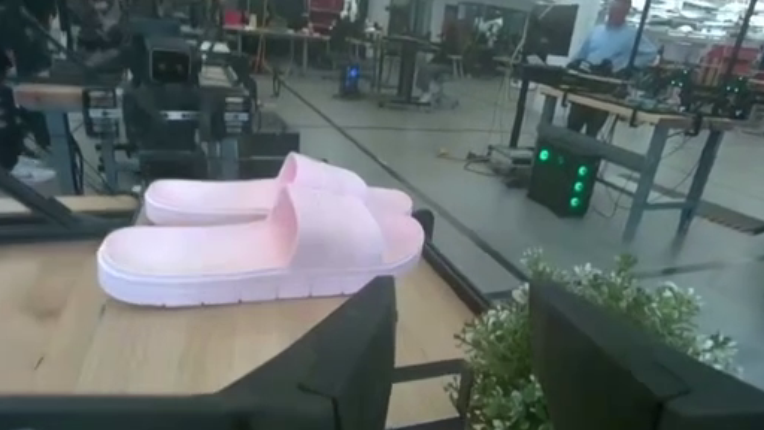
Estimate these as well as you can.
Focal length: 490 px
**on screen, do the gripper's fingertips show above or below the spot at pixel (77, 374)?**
above

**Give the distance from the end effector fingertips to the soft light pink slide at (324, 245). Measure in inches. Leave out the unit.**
10.5

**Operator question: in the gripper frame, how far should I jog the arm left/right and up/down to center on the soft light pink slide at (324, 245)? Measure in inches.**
left: 3.0, down: 3.2

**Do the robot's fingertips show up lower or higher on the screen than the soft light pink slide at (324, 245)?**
lower

